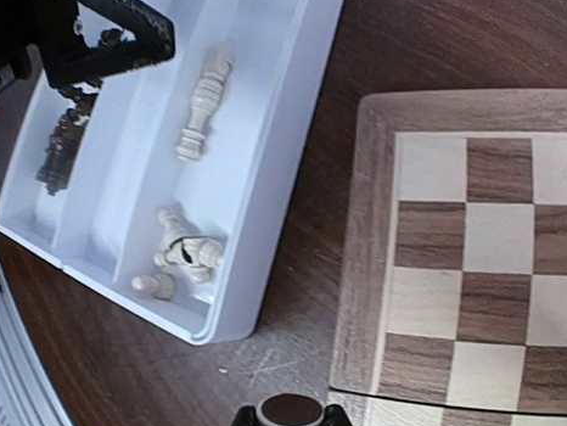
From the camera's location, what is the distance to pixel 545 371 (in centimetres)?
13.7

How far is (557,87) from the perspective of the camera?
177mm

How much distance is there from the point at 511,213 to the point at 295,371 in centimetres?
13.6

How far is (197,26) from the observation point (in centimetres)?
25.4

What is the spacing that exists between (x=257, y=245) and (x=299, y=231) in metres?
0.028

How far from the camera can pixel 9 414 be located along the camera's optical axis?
0.326 m

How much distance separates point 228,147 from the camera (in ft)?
0.845

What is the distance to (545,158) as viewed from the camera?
0.154 metres

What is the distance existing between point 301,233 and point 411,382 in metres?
0.101

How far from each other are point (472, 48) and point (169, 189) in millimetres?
205

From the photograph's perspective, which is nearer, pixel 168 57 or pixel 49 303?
pixel 168 57

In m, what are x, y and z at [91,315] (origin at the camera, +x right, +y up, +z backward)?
(-0.149, -0.081, -0.292)

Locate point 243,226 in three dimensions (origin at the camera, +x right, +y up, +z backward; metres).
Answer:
(-0.019, -0.007, -0.199)

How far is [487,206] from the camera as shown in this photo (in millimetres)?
163

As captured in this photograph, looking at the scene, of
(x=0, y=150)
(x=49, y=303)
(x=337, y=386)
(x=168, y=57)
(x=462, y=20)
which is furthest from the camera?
(x=0, y=150)

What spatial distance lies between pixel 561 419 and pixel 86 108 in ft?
1.221

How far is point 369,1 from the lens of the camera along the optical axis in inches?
9.36

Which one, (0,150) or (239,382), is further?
(0,150)

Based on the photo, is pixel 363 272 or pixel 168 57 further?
pixel 363 272

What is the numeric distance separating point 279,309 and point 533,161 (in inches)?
5.92

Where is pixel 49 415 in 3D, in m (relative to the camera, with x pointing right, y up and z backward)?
(-0.208, -0.182, -0.298)

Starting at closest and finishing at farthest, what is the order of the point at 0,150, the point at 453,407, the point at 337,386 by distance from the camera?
1. the point at 453,407
2. the point at 337,386
3. the point at 0,150

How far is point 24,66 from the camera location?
0.156 m
